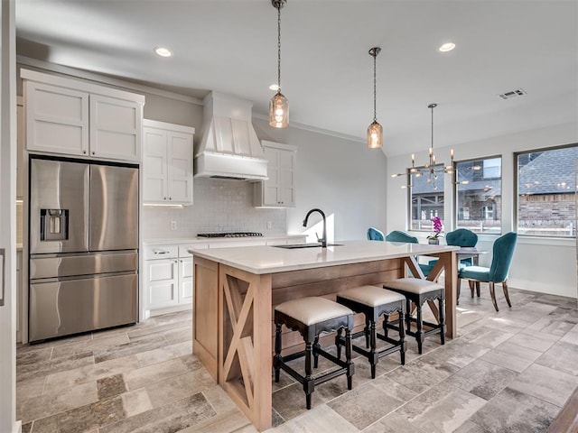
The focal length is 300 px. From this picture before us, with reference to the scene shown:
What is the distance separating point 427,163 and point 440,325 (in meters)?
4.50

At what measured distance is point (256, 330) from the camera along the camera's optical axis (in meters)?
1.78

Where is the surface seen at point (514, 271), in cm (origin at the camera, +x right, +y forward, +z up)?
(388, 524, -96)

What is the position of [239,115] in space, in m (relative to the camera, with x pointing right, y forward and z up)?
(-0.74, 4.61, 1.52)

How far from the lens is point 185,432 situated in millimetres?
1717

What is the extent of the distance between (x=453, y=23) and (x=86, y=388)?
13.8 feet

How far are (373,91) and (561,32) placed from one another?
197cm

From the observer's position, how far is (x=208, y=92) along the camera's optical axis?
4355 mm

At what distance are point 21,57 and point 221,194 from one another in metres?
2.78

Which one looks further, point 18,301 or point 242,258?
point 18,301

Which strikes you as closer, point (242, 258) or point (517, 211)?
point (242, 258)

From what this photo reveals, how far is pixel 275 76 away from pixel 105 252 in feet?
9.45

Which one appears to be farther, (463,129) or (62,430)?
(463,129)

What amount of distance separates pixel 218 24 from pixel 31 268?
9.54ft

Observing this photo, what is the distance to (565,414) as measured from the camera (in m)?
1.53

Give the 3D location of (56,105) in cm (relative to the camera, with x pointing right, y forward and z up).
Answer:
(-236, 309, 112)

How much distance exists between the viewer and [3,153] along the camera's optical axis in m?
1.41

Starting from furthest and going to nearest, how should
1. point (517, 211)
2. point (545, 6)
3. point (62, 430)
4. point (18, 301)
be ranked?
point (517, 211) → point (18, 301) → point (545, 6) → point (62, 430)

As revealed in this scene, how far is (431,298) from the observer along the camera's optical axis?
8.74 feet

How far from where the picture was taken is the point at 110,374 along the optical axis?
2.36m

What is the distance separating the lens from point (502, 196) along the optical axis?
536cm

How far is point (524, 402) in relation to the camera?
78.1 inches

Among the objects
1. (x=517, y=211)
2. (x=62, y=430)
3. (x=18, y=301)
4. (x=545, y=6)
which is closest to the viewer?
(x=62, y=430)
